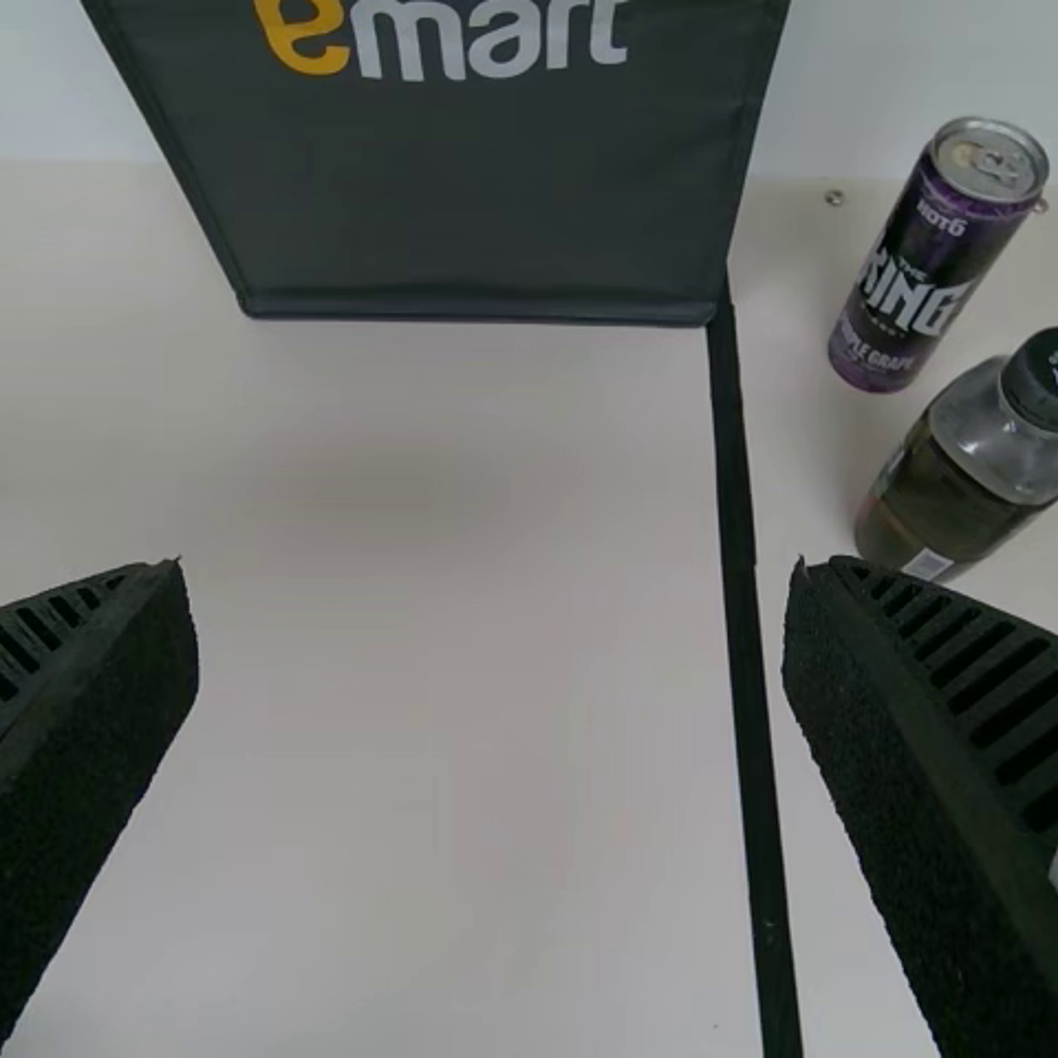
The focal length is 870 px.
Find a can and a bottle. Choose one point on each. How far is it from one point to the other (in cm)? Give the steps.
Can: at (975, 186), depth ≈ 39.0 cm
Bottle: at (1003, 441), depth ≈ 35.2 cm
Difference in the image plane ≈ 12.0 cm
Depth difference = 39.0 - 35.2 = 3.8 cm
Total distance = sqrt(difference in the image plane^2 + depth difference^2) = sqrt(12.0^2 + 3.8^2) = 12.6 cm
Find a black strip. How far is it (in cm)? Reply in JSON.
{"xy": [724, 373], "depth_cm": 52.4}
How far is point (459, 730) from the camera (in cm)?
43.0
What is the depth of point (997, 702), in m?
0.081
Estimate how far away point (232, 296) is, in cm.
54.3
